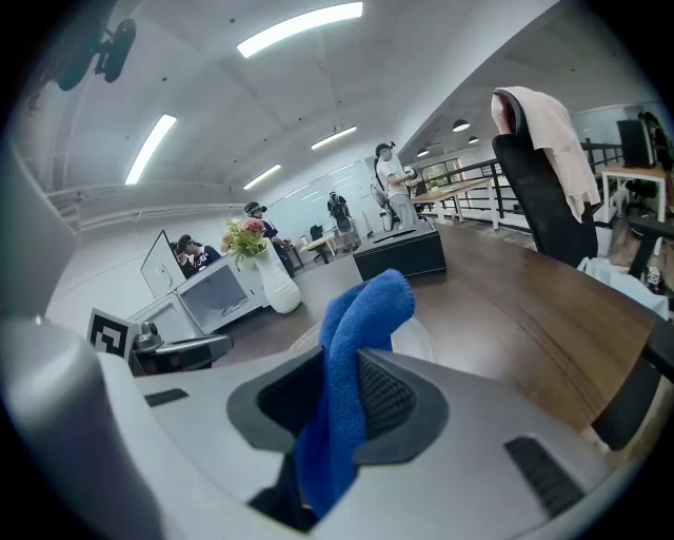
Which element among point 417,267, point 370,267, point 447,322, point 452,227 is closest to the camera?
point 447,322

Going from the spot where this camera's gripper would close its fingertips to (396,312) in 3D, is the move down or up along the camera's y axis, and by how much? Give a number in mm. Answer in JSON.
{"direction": "up", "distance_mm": 21}

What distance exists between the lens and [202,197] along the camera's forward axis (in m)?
3.115

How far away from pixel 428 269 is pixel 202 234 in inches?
187.43

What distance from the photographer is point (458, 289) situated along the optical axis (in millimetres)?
253

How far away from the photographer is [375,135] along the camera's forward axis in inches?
158.31

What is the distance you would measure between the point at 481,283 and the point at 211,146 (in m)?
4.674

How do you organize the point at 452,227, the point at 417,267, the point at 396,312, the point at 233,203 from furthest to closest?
1. the point at 233,203
2. the point at 452,227
3. the point at 417,267
4. the point at 396,312

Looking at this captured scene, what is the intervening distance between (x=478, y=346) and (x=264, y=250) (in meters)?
0.514

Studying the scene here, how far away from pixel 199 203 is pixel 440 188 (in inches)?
205.61

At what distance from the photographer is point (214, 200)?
3.485 m

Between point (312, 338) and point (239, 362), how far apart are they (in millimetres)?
220

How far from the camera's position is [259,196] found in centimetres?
478.4

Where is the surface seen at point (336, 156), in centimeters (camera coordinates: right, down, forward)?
(-9.4, -356.6, 438.6)

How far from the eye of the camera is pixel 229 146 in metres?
2.748

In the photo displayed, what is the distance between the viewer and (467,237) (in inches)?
16.01

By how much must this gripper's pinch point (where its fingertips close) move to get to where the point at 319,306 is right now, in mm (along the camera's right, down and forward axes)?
(-49, 49, 330)

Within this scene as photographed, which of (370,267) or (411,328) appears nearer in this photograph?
(411,328)

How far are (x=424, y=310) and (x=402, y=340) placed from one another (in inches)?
3.00

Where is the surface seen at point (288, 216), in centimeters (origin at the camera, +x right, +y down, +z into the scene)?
(-167.5, -173.0, 489.6)

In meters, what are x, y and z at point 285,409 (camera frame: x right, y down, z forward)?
(-0.029, 0.075, 0.066)

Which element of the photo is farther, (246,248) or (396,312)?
(246,248)

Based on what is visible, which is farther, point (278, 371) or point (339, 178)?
point (339, 178)

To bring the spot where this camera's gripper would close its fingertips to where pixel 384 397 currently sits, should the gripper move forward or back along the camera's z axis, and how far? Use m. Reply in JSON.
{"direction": "back", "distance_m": 0.033}

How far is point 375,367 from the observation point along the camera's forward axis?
83mm

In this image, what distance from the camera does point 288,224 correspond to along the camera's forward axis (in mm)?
4945

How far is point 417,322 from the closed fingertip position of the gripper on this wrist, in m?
0.178
